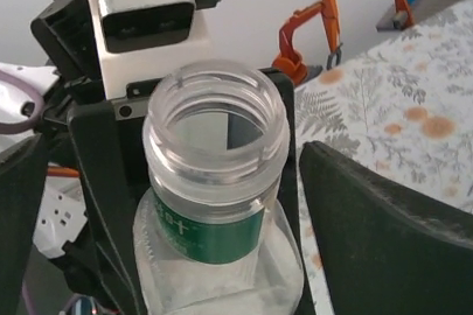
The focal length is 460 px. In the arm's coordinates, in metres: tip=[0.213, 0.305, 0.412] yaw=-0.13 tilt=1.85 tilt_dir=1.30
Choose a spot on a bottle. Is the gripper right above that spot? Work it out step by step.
Bottle: pixel (217, 215)
Where the gripper would land: (173, 149)
Error right in the picture: about 0.006 m
Error up in the picture: about -0.012 m
Picture right, in the arm's axes = (cos(yaw), sin(yaw)) = (cos(-0.13), sin(-0.13)) = (0.992, -0.130)
Picture up, in the arm's axes = (-sin(yaw), cos(yaw)) = (0.130, 0.992)
Move = error right * picture right + error up * picture up = 0.006 * (0.992, -0.130) + (-0.012) * (0.130, 0.992) = (0.004, -0.013) m
Goal = tip + move = (0.213, 0.305) + (0.004, -0.013) = (0.217, 0.292) m
Distance to move = sqrt(0.004^2 + (-0.013)^2) = 0.014 m
Lined up (within 0.02 m)? 0.014 < 0.02, so yes
